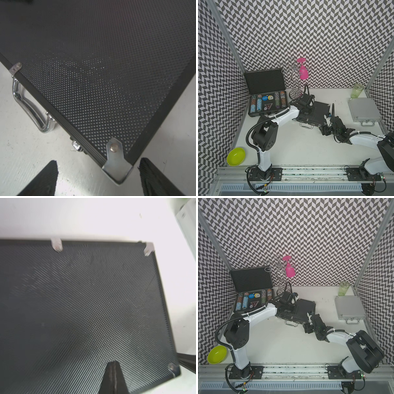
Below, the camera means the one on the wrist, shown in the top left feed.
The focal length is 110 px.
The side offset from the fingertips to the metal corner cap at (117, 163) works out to 2 cm to the right.
